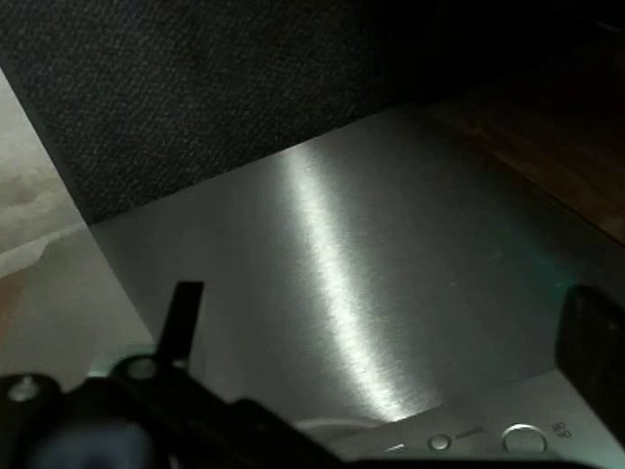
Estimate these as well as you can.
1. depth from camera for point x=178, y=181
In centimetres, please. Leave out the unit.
104.8
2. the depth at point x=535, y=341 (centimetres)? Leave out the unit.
44.2
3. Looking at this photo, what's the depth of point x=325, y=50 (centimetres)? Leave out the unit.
101.4
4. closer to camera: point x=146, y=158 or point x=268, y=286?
point x=268, y=286
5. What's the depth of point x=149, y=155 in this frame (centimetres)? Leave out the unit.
102.6
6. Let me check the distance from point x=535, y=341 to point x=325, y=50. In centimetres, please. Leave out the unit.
68.2
